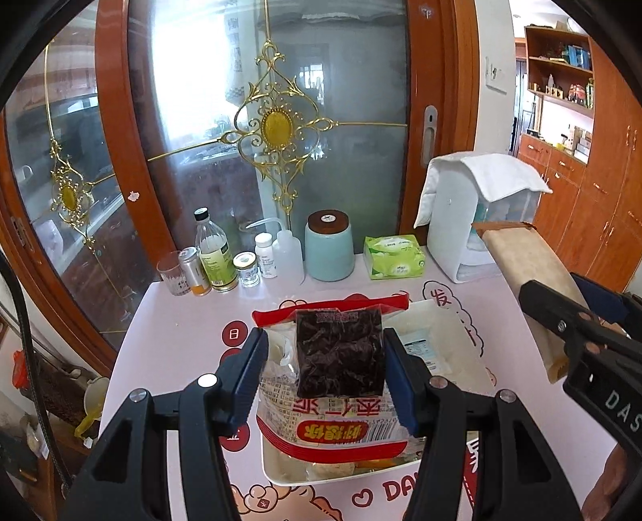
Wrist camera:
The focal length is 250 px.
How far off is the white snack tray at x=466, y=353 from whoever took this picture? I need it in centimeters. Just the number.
31.2
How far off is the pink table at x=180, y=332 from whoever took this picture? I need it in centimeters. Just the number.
44.6
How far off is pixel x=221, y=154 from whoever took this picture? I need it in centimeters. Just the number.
45.5
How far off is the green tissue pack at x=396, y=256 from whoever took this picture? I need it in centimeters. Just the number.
51.9
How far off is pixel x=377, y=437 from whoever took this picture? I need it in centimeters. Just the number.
9.1
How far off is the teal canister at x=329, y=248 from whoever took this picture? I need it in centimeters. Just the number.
49.8
